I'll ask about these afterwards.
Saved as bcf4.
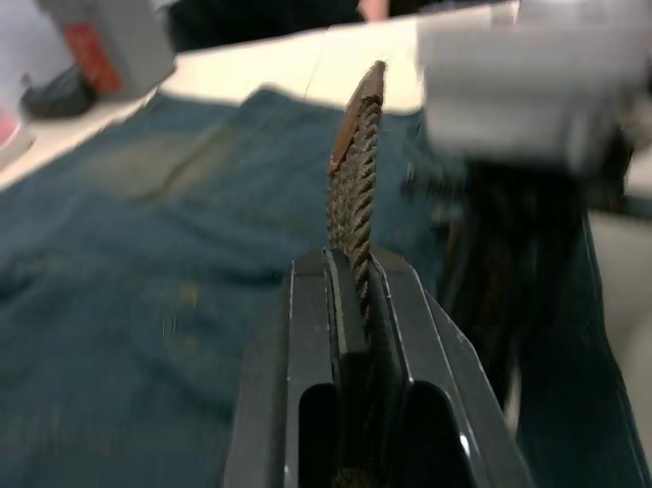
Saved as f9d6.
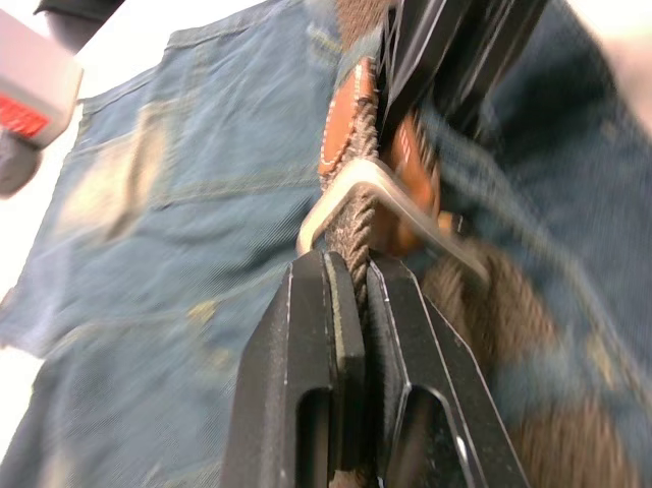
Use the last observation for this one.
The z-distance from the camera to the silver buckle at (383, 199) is 9.6 centimeters.
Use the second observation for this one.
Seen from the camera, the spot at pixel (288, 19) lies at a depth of 29.0 centimeters.
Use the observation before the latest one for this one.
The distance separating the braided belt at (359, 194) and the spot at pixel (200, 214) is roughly 24.4 centimeters.
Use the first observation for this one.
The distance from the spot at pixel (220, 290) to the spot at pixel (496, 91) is 19.0 centimeters.
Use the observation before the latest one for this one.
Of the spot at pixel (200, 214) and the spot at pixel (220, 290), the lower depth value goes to the spot at pixel (220, 290).
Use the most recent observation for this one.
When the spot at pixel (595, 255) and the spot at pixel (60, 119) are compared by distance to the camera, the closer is the spot at pixel (595, 255).
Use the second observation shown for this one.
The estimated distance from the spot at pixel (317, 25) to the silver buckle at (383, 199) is 21.4 centimeters.
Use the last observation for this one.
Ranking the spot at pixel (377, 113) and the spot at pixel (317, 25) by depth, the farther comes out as the spot at pixel (317, 25).
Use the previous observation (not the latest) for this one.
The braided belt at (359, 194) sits 8.3 centimeters from the camera.
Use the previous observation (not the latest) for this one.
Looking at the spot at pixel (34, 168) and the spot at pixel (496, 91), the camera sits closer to the spot at pixel (496, 91).
